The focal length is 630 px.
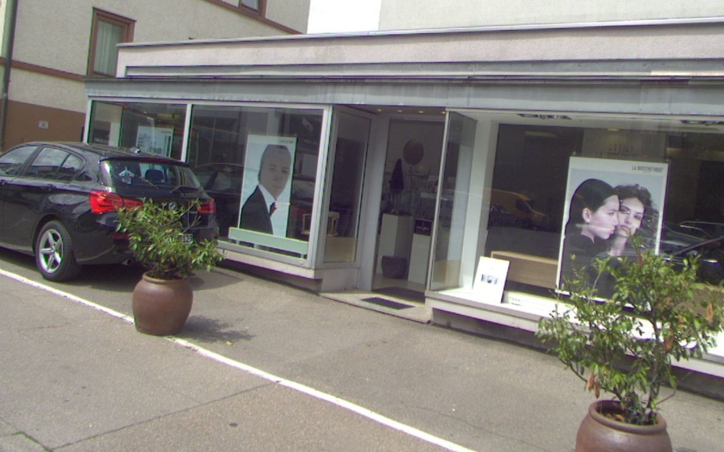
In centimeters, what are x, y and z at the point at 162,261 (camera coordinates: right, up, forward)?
(-158, -27, 518)

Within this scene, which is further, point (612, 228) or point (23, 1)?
point (23, 1)

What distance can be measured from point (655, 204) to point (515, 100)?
62.1 inches

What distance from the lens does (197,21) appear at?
17.6 metres

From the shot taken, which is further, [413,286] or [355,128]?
[413,286]

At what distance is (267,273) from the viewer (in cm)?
818

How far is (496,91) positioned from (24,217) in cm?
527

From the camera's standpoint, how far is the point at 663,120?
16.9 ft

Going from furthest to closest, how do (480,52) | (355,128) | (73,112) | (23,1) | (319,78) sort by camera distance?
1. (73,112)
2. (23,1)
3. (319,78)
4. (355,128)
5. (480,52)

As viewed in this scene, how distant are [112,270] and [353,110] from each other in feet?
11.2

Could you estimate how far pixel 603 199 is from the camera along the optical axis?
5.75 meters

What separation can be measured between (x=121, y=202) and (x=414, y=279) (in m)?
4.43

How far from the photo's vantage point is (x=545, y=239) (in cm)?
1077

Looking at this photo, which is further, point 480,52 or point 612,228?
point 480,52

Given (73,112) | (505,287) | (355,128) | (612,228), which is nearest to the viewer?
(612,228)

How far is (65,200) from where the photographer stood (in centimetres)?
679

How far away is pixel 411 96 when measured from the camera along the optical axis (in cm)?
662

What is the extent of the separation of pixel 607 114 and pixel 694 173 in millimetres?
6403

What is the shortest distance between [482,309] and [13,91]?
12.4 metres

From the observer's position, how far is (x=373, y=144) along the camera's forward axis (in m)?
7.98

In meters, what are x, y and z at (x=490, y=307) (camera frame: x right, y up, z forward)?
(1.25, -0.76, 6.06)

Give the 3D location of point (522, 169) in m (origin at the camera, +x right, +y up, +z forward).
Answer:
(3.27, 1.09, 12.52)

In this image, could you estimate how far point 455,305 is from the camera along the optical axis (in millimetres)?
6320
